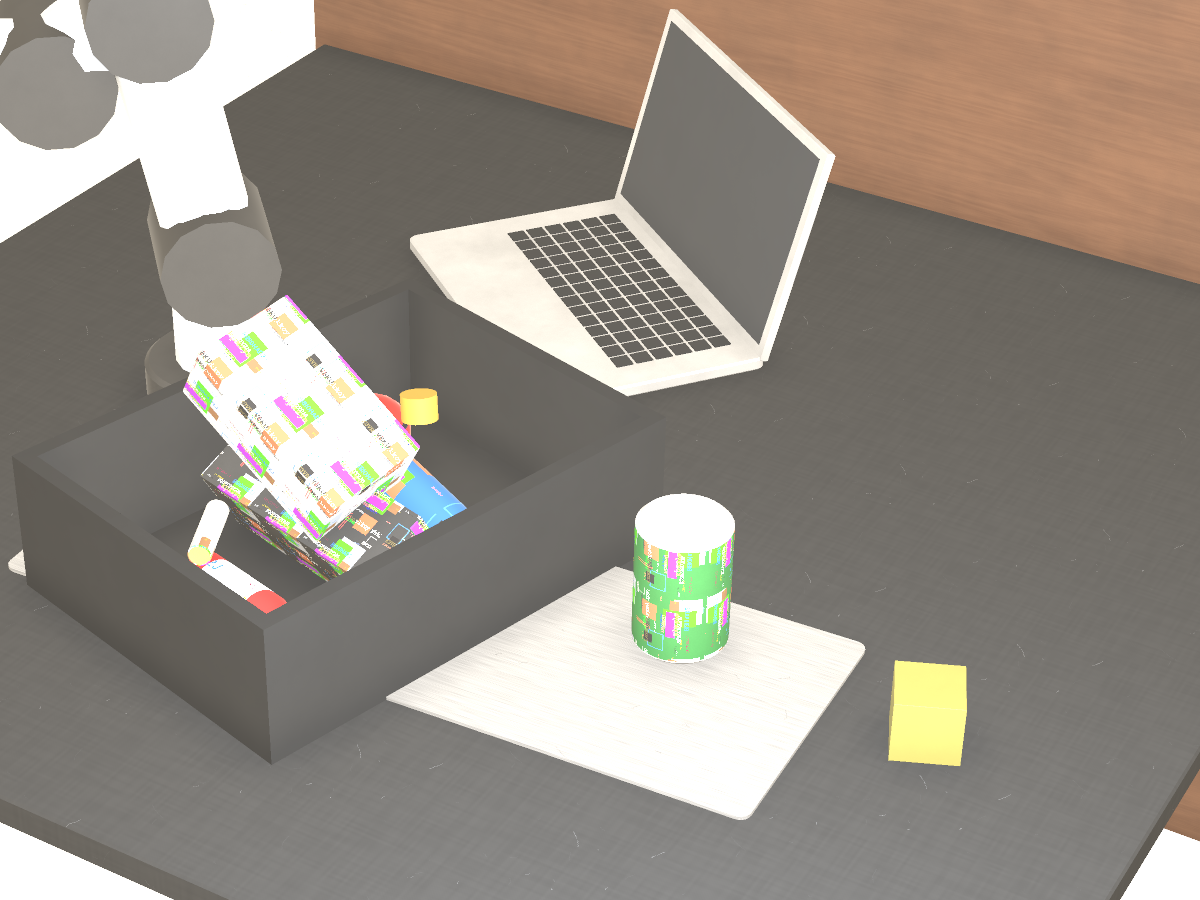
Input: Tell me if the box near (299, 417) is nearer to the camera than 0.85 meters. Answer yes or no.
Output: No.
Input: camera-to-pixel (464, 125) minus camera-to-pixel (777, 254)?
Output: ~0.42 meters.
Input: How far back from the lens is the laptop near (662, 238)?
Output: ~2.52 meters.
Input: Calculate the distance from the box near (299, 417) to pixel (132, 485).
Output: ~0.19 meters.
Input: Distance from the cube near (927, 713) to the laptop near (662, 238)?
Output: ~0.76 meters.
Input: How far away from the viewer does pixel (1063, 598) sit?
Output: ~2.09 meters.
Input: What's the distance to the battery near (208, 532) from the camera position?
Output: ~2.03 meters.
Input: Quick one: depth of the cube near (927, 713)?
Output: ~1.89 meters.
